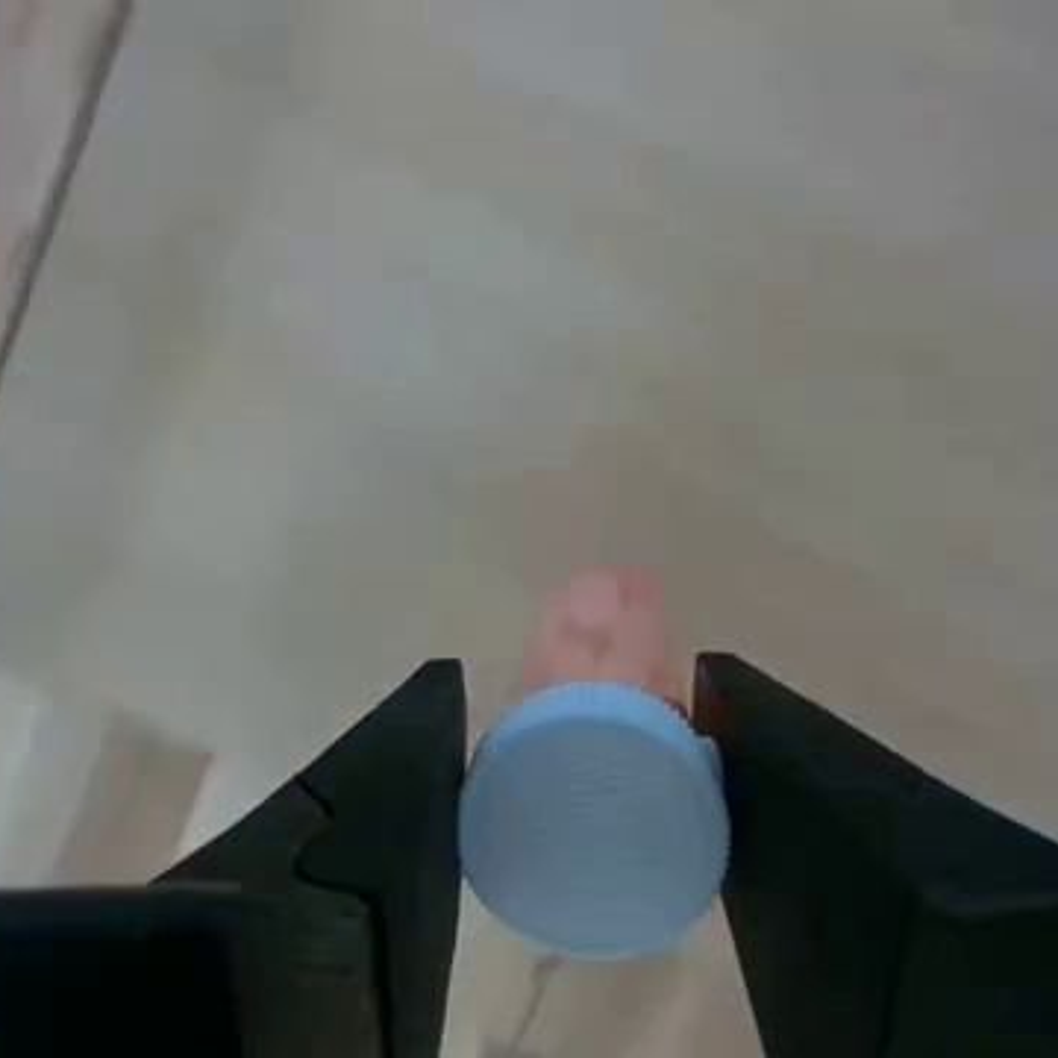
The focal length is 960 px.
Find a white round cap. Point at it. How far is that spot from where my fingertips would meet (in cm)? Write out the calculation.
Where the fingertips would meet: at (573, 705), depth ≈ 11.0 cm
White round cap: at (598, 824), depth ≈ 8.6 cm
Ahead = object depth - fingertip depth = 8.6 - 11.0 = -2.4 cm
Right of the fingertips ≈ 0.0 cm
Down from the fingertips ≈ 0.7 cm
Distance = √(ahead² + right² + down²) = √((-2.4)² + 0.0² + 0.7²) = 2.5 cm
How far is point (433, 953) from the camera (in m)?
0.081
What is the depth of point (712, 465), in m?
0.213
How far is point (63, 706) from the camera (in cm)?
23.2
